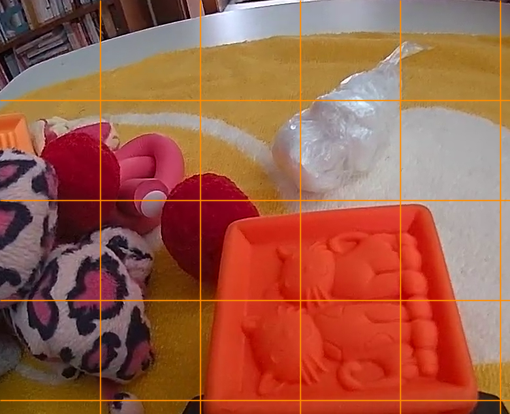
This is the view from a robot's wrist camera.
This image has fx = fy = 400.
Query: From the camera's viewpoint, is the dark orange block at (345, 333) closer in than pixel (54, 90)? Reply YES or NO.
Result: YES.
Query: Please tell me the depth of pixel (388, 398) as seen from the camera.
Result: 6.3 centimeters.
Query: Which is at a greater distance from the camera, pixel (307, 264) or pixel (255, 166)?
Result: Pixel (255, 166).
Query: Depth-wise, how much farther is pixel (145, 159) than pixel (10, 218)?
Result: 10.3 centimeters.
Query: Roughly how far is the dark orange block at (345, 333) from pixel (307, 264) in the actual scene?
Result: 2.0 centimeters.
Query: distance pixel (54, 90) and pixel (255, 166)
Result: 30.3 centimeters.
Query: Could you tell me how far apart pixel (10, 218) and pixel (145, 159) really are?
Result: 10.7 centimeters.
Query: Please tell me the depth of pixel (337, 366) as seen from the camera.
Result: 7.2 centimeters.
